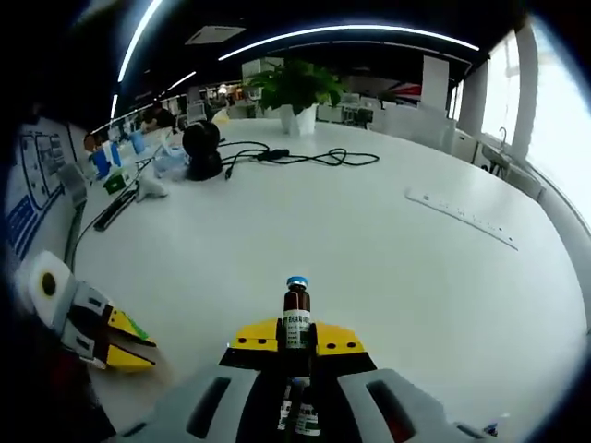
Q1. Work out how far the spot at pixel column 428, row 361 is from the spot at pixel column 445, row 101.
Options: 5621 mm | 3039 mm
A1. 5621 mm

Q2. Do you think the spot at pixel column 173, row 333 or the spot at pixel column 224, row 167 is closer to the camera?
Options: the spot at pixel column 173, row 333 | the spot at pixel column 224, row 167
A2. the spot at pixel column 173, row 333

Q3. distance from camera to the spot at pixel column 428, row 361?
Options: 183 mm | 123 mm
A3. 123 mm

Q4. What's the distance to the spot at pixel column 461, row 281 from the camera position?
Options: 121 mm | 188 mm | 77 mm
A4. 188 mm

Q5. how far apart the spot at pixel column 260, row 135 and the spot at pixel column 405, row 231
Options: 1318 mm | 708 mm | 380 mm | 2454 mm
A5. 708 mm

Q6. Tell me how far into the scene the spot at pixel column 260, row 135 sits, measured from the camera.
Options: 748 mm | 1575 mm | 356 mm
A6. 748 mm

